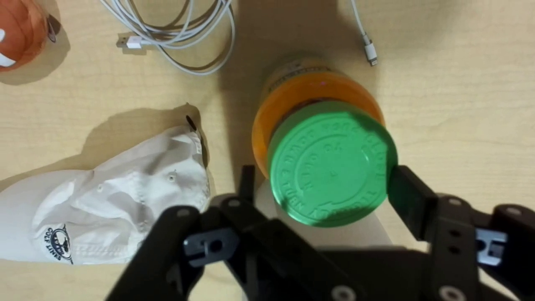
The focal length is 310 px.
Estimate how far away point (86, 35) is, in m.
0.32
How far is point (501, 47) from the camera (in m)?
0.31
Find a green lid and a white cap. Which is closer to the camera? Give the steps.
Green lid: at (332, 167), depth ≈ 15.8 cm
White cap: at (138, 196), depth ≈ 29.8 cm
Comparison: 15.8 < 29.8
Closer: green lid
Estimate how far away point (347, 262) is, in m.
0.09
